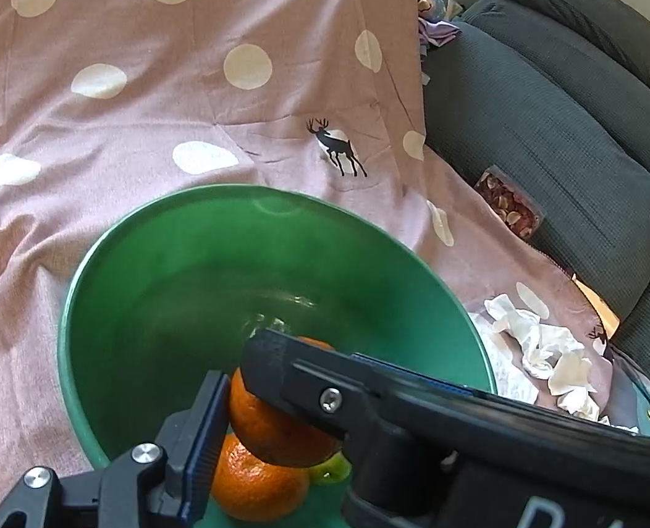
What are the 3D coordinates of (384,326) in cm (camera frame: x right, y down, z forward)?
(4.0, 4.2, 25.0)

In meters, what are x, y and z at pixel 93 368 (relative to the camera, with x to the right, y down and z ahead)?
(-0.096, 0.042, 0.132)

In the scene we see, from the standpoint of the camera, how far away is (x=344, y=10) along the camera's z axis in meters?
0.476

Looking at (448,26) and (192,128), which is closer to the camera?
(192,128)

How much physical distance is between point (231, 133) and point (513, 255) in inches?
17.71

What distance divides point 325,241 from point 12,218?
209 millimetres

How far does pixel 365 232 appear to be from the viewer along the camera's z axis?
240mm

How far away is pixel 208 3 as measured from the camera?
430 millimetres

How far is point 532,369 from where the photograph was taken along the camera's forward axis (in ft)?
1.133

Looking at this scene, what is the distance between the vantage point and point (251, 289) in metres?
0.247

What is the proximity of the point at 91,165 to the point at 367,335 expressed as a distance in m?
0.278

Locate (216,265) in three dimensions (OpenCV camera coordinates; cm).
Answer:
(-6.8, 0.0, 23.2)

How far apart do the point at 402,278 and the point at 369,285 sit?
0.079ft

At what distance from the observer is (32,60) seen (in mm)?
294

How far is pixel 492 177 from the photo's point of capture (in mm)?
566

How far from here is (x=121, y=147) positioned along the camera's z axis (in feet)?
1.054

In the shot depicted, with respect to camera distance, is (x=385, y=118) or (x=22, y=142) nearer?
(x=22, y=142)

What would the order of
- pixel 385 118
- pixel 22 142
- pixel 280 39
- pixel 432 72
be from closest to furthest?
1. pixel 22 142
2. pixel 280 39
3. pixel 385 118
4. pixel 432 72

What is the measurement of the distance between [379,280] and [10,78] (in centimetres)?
44.2

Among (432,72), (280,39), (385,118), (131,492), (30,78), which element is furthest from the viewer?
(432,72)

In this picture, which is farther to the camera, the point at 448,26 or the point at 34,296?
the point at 448,26

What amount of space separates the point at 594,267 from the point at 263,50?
0.615 meters

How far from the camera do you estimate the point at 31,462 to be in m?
0.113
